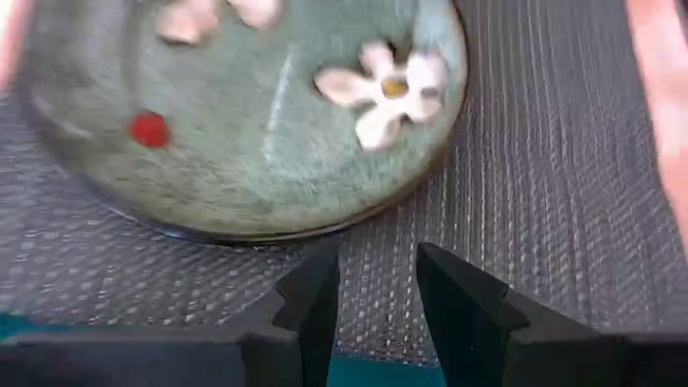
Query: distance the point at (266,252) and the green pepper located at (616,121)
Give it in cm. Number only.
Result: Can't see any green pepper.
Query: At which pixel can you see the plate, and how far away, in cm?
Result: (247,118), 16.5 cm
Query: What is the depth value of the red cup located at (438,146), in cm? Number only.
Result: Not in the image.
